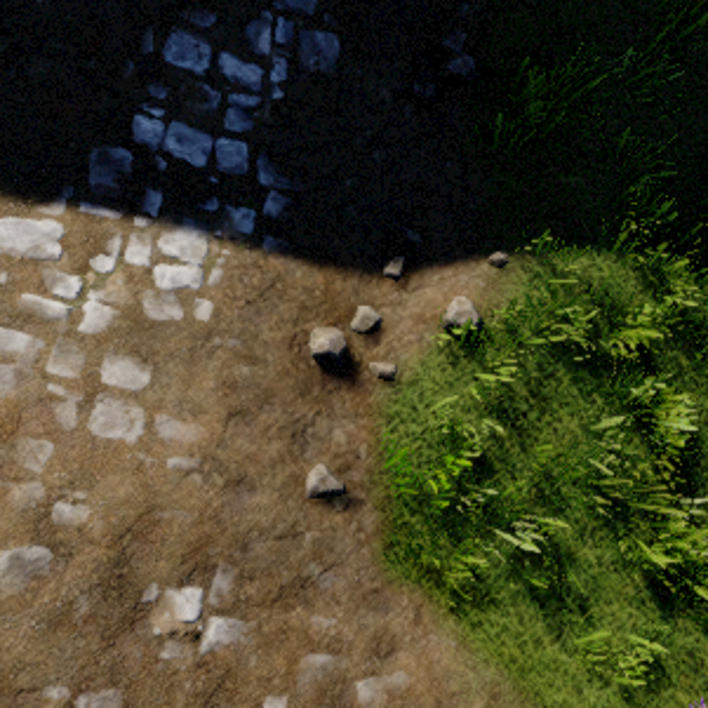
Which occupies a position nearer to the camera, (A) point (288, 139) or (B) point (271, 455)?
(B) point (271, 455)

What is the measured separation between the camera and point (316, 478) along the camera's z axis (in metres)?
5.38

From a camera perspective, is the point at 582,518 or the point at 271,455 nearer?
the point at 271,455

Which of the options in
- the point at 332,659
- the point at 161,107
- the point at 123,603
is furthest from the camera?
the point at 161,107

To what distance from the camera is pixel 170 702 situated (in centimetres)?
475

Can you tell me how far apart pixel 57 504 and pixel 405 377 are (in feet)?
8.55

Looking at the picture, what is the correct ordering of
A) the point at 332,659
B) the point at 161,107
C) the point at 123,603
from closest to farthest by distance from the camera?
the point at 123,603, the point at 332,659, the point at 161,107

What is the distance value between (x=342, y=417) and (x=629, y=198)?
3.06 m

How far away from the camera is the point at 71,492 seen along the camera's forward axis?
485cm

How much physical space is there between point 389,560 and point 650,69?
4874 mm

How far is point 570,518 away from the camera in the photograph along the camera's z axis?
5977 mm

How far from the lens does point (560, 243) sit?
6.35 metres

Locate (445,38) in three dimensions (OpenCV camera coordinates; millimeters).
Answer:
(803, -2652, 6374)

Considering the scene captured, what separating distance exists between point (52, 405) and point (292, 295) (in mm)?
1831

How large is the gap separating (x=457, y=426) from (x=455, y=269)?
1356 mm

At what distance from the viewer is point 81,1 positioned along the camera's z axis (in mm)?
5663

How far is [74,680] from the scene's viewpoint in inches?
179

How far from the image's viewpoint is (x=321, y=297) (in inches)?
233

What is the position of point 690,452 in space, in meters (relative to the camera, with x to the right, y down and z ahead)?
(2.91, 0.85, 6.18)

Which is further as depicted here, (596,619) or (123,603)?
(596,619)

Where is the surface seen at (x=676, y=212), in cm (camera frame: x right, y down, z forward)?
(280, -121, 627)

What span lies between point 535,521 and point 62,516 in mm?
3444

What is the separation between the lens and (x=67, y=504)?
482 cm
